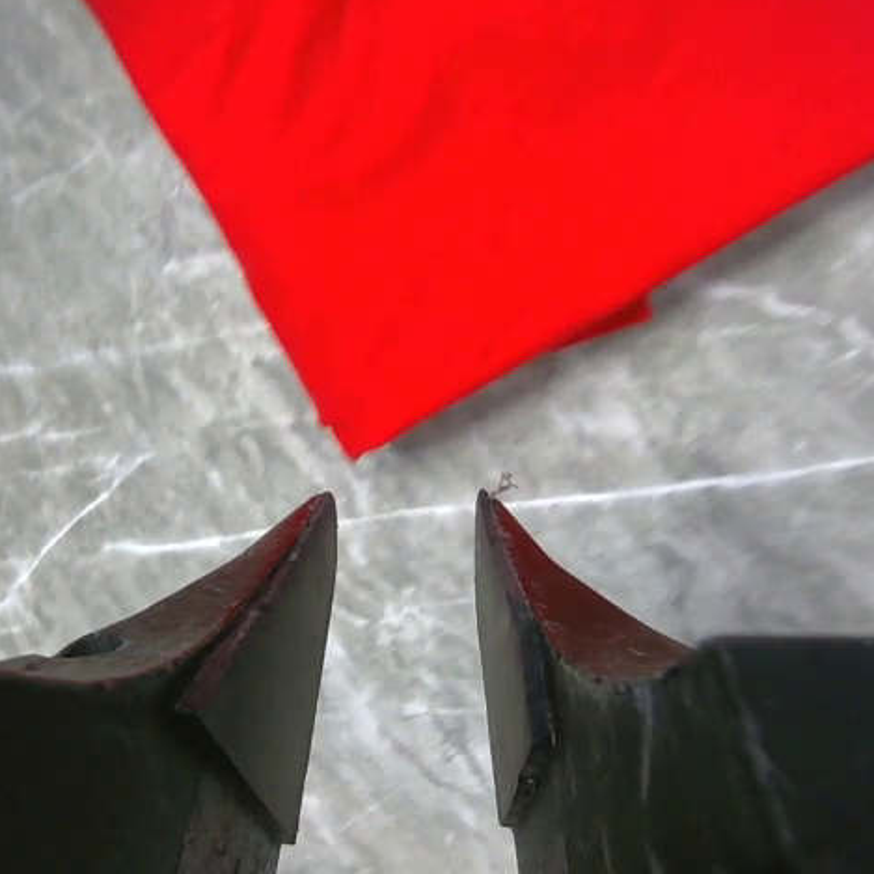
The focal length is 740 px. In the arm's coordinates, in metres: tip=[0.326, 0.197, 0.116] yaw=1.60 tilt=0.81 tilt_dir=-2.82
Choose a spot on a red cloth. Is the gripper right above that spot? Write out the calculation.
Red cloth: at (448, 170)
Going straight down, the gripper lands at: (507, 446)
Offset right in the picture ≈ -0.013 m
Offset up in the picture ≈ 0.086 m
Picture right, in the arm's axes = (cos(yaw), sin(yaw)) = (cos(1.60), sin(1.60)) = (-0.029, 1.000)
Picture up, in the arm's axes = (-sin(yaw), cos(yaw)) = (-1.000, -0.029)
Move = offset right × picture right + offset up × picture up = -0.013 × (-0.029, 1.000) + 0.086 × (-1.000, -0.029) = (-0.086, -0.015) m
New position = tip + move = (0.326, 0.197) + (-0.086, -0.015) = (0.240, 0.182) m
Distance to move = √((-0.086)² + (-0.015)²) = 0.087 m
Lined up (within 0.02 m)? 0.087 ≥ 0.02, so no
